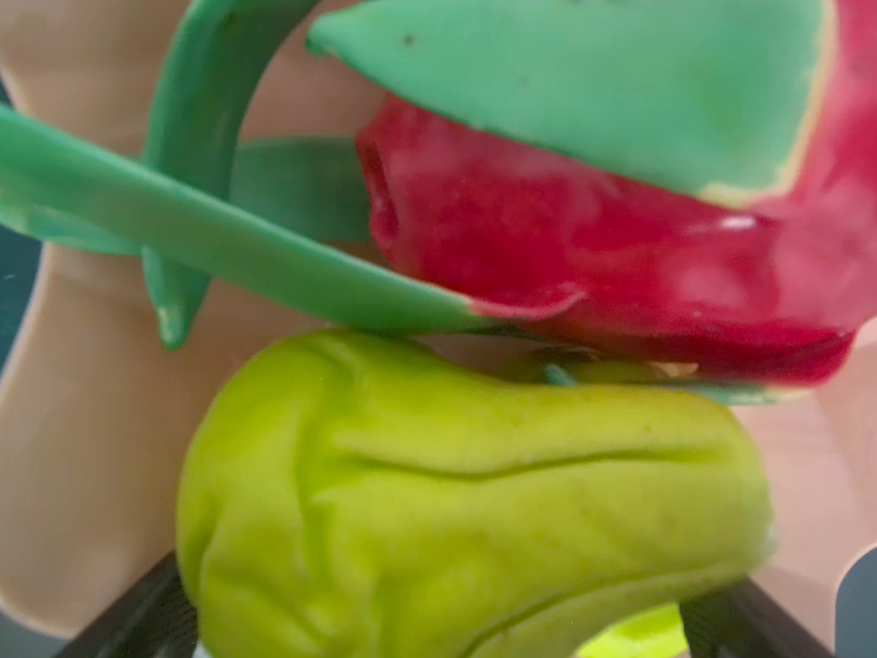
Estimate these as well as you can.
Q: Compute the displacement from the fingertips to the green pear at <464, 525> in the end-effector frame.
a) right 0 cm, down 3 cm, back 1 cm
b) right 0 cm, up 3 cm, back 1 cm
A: b
